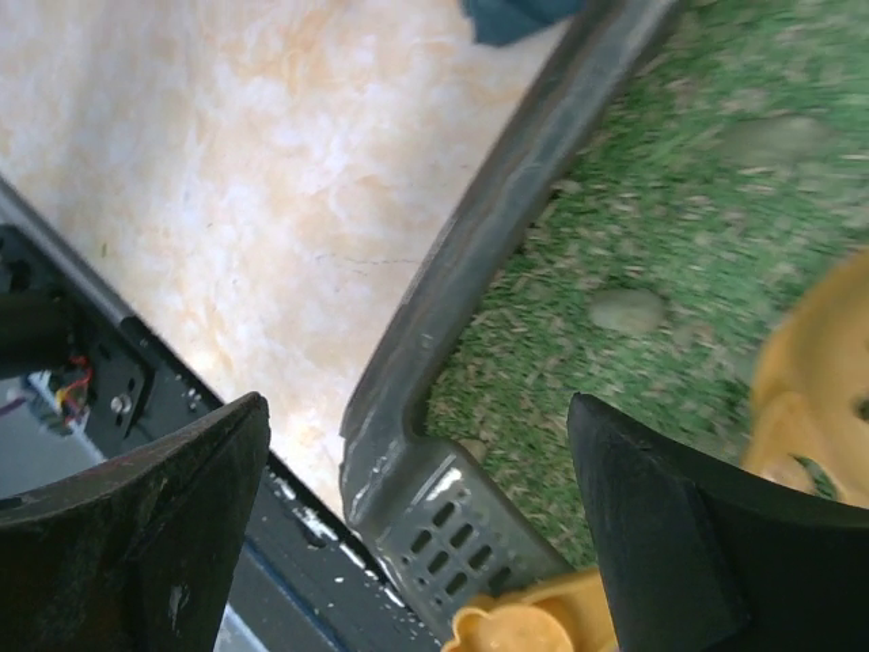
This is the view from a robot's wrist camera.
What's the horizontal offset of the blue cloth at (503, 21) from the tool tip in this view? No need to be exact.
3 cm to the right
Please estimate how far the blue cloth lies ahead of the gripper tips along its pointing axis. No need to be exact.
About 16 cm
